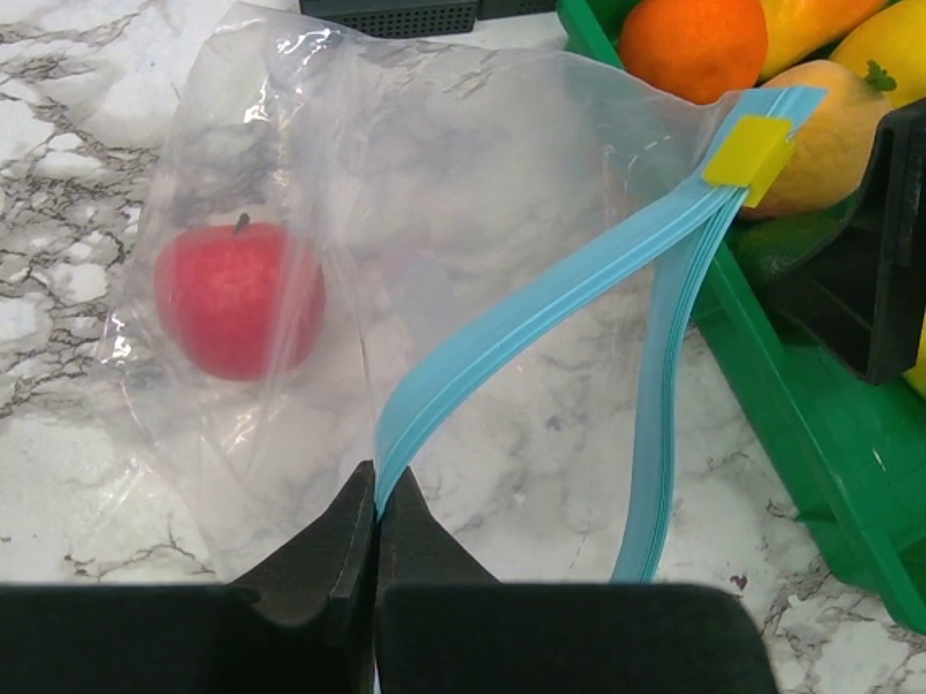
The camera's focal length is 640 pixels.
The real-world width of the red round toy fruit is close to 0.077 m.
The camera sees the red round toy fruit at a depth of 0.276 m.
From the camera's viewpoint, the closer of the bag and the green tray is the green tray.
Measured in 3D, the distance from the red round toy fruit at (220, 275) to the bag at (420, 254) is 0.123 m.
